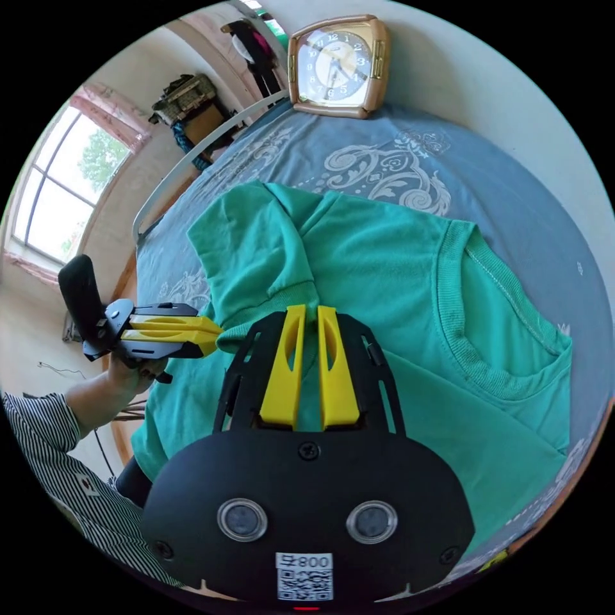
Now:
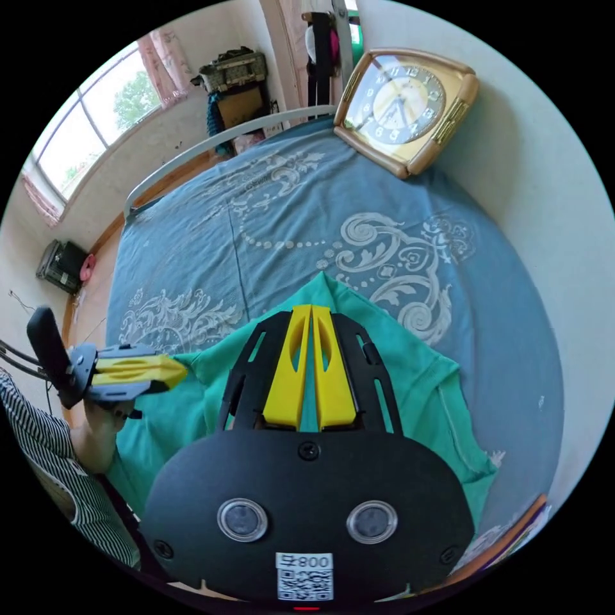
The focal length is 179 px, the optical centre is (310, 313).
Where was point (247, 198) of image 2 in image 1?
[239, 178]
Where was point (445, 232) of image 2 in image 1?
[415, 139]
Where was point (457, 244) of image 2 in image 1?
[431, 145]
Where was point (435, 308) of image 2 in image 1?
[431, 190]
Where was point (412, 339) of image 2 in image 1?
[420, 213]
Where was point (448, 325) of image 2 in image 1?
[450, 199]
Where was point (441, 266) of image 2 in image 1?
[422, 161]
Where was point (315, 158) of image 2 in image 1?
[286, 132]
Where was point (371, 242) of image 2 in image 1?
[353, 163]
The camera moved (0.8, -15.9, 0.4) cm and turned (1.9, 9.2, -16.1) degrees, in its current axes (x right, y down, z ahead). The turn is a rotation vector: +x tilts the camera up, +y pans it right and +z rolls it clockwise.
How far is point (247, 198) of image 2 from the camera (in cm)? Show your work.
In image 1: (239, 178)
Lens distortion: too large to triangulate
Estimated depth ≈ 47.6 cm
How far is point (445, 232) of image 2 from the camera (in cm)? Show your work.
In image 1: (415, 139)
Lens distortion: too large to triangulate
Estimated depth ≈ 34.9 cm
